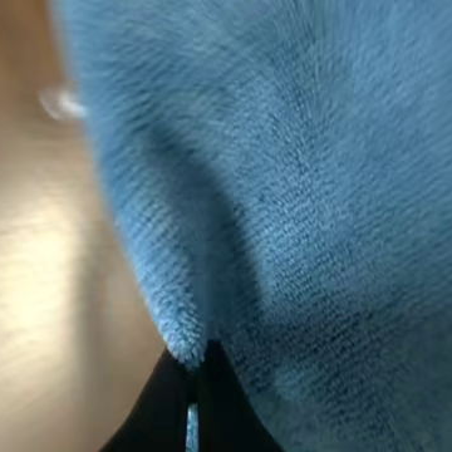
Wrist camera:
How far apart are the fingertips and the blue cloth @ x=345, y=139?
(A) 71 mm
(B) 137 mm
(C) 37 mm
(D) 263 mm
A

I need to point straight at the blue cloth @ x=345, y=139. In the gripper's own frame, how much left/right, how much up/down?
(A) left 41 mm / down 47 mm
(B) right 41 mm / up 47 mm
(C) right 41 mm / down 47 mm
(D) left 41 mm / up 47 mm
B

